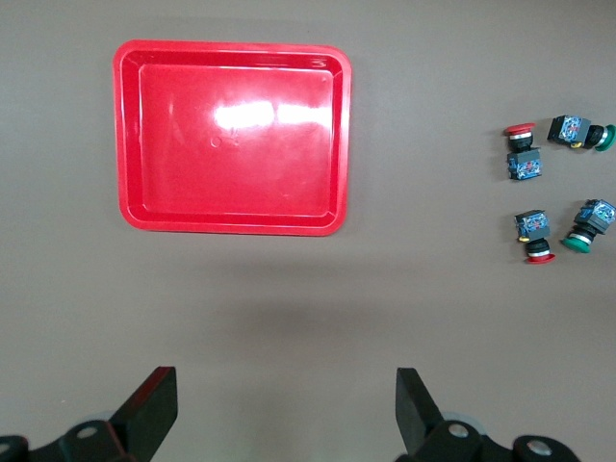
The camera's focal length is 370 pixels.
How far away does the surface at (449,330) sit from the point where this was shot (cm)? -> 60.4
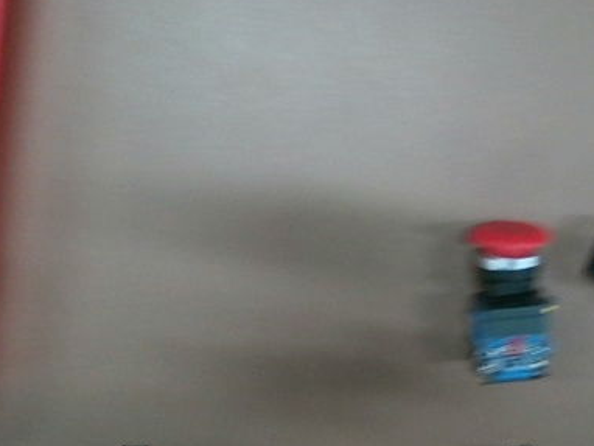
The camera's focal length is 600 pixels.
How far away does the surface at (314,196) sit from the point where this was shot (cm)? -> 31.2
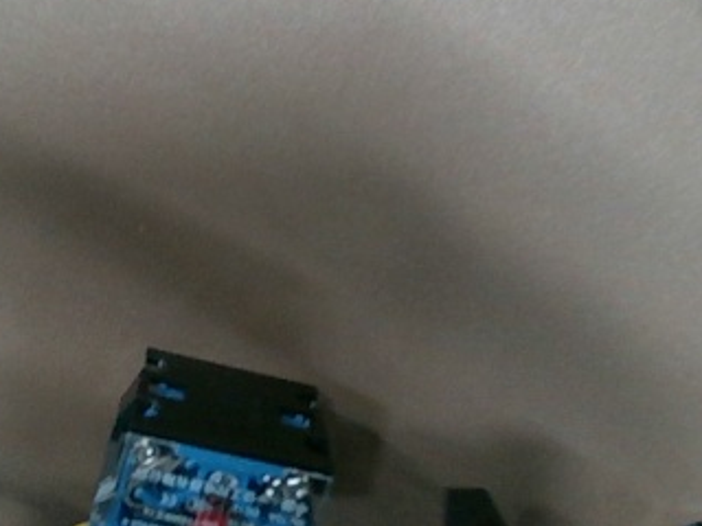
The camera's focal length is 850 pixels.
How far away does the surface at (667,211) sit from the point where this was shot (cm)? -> 15.7
